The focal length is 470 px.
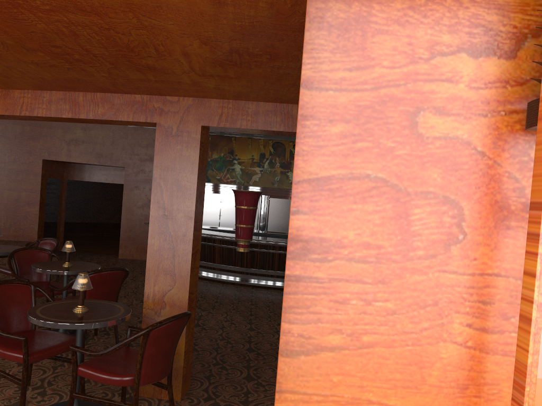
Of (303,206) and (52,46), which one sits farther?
(52,46)

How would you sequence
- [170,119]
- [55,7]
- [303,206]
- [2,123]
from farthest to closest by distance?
1. [2,123]
2. [170,119]
3. [55,7]
4. [303,206]

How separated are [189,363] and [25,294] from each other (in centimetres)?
133

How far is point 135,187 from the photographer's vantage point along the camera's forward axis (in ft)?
41.2

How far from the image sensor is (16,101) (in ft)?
12.1

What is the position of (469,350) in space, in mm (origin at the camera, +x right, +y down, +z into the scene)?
(396, 281, 938)

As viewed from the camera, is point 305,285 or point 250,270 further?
point 250,270

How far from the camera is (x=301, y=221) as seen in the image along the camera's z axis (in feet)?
3.07

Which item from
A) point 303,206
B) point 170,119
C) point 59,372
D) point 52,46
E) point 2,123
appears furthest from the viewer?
point 2,123

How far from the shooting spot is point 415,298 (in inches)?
36.9

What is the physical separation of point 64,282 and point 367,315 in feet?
14.4

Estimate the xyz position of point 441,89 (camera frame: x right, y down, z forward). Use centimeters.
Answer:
(34, -24, 92)

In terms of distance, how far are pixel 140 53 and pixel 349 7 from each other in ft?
5.67

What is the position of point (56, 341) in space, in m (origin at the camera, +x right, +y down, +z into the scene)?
(-1.50, 0.92, 3.27)

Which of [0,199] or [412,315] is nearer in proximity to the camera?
[412,315]

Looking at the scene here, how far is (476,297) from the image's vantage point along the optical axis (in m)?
0.93

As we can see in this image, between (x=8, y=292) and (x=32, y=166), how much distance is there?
921 cm

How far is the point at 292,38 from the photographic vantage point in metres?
1.99

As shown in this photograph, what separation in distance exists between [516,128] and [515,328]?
0.40 metres

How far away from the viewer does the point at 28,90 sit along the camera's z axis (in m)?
3.65

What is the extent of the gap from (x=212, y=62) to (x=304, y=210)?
1744mm

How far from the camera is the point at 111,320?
2.93 m

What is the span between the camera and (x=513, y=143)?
3.03 feet
